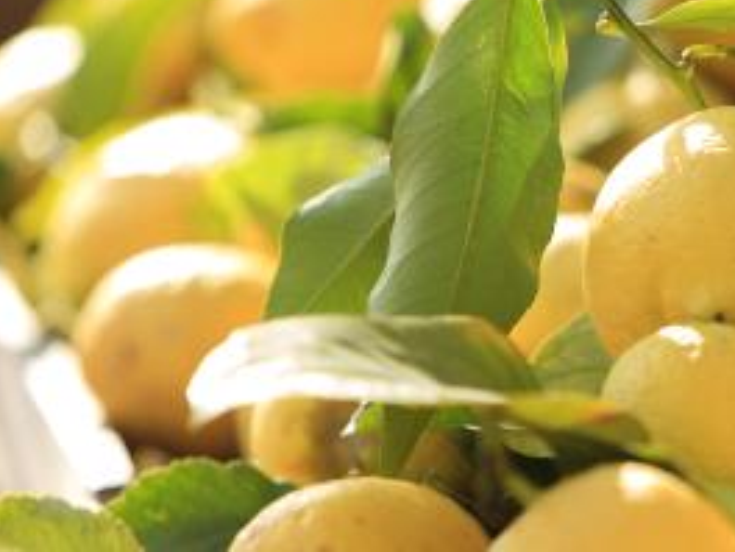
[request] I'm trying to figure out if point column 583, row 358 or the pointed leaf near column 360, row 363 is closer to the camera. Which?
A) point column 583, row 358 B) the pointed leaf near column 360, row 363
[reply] B
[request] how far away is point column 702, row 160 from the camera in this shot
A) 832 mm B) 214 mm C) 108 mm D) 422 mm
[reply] A
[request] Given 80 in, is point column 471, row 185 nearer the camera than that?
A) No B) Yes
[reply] B
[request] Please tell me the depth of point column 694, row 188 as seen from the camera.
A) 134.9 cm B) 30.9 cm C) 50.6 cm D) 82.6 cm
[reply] D
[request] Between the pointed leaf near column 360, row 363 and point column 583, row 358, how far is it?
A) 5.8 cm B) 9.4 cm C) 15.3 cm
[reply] C
